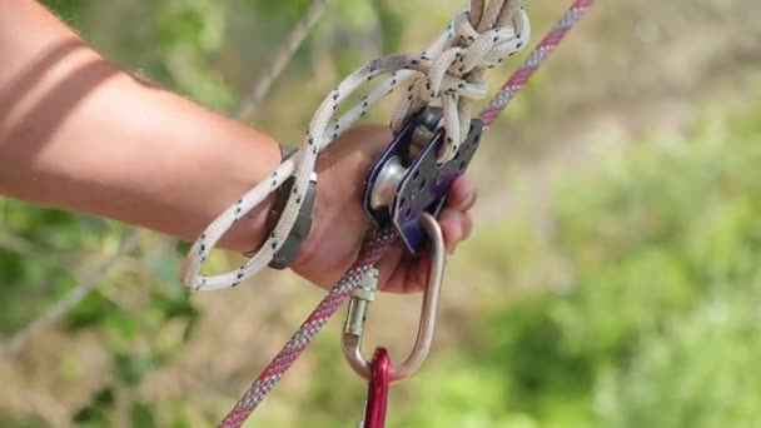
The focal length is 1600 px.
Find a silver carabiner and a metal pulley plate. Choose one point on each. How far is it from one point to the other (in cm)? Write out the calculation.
Silver carabiner: at (426, 310), depth ≈ 97.6 cm
Metal pulley plate: at (416, 175), depth ≈ 97.8 cm
Gap in the image plane ≈ 8.3 cm
Depth gap = 97.8 - 97.6 = 0.2 cm
Distance = √(gap in the image plane² + depth gap²) = √(8.3² + 0.2²) = 8.3 cm
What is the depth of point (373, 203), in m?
0.982
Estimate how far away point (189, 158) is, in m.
0.934
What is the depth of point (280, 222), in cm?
95.8
